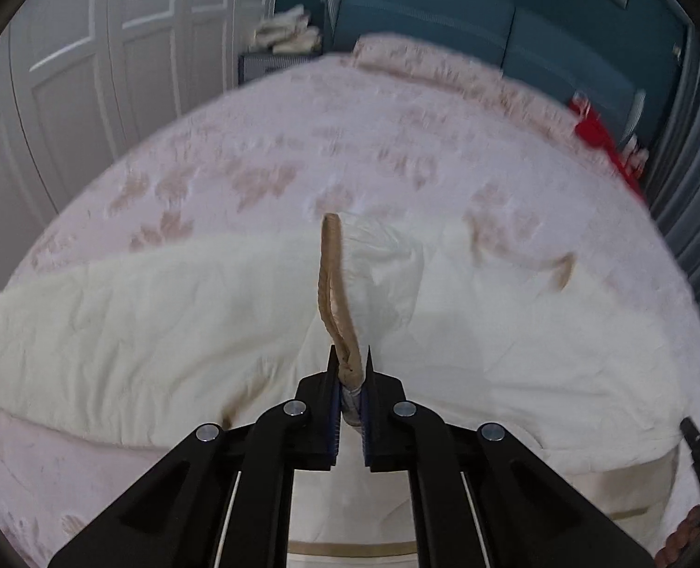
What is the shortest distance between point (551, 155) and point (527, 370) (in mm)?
893

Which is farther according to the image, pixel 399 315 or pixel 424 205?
pixel 424 205

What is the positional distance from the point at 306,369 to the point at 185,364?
88 mm

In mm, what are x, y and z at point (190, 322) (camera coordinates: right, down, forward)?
(-122, 30, 192)

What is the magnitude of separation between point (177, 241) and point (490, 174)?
0.54m

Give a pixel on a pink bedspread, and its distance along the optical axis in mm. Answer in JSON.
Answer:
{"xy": [350, 130], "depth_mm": 486}

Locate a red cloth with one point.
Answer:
(601,139)

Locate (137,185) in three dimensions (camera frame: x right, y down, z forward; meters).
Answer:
(-0.303, -0.139, 0.306)

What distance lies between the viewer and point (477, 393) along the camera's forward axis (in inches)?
7.96

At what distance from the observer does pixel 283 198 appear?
1.095 ft

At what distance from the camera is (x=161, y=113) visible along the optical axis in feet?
2.88

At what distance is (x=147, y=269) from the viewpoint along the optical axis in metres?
0.21

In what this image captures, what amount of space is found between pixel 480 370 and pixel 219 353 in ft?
0.67

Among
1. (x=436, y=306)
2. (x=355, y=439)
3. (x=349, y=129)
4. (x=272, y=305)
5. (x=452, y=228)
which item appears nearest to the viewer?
(x=355, y=439)

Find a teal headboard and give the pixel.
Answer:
(443, 19)

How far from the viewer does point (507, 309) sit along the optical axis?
10.24 inches

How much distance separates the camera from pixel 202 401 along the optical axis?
0.527 ft

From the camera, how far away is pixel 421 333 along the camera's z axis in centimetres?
22.5

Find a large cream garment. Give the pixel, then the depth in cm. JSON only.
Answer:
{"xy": [164, 311], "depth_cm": 19.4}

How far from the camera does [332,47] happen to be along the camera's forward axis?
1.12m

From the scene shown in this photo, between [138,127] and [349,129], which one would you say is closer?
[349,129]
